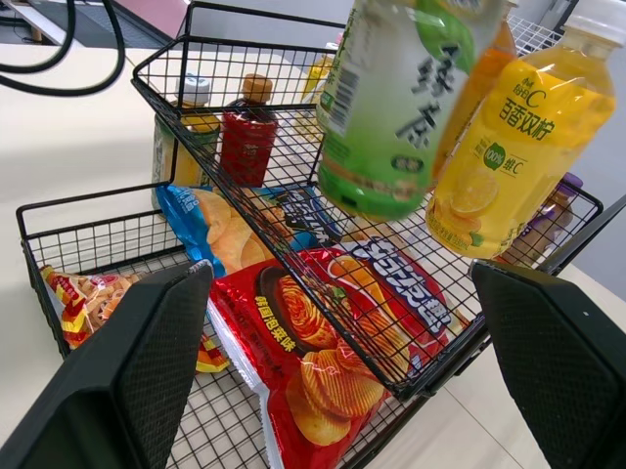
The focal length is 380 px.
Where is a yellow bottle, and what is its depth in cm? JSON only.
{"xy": [510, 155], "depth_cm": 20.8}
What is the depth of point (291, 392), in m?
0.241
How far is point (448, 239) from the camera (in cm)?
25.1
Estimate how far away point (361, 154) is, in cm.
19.3
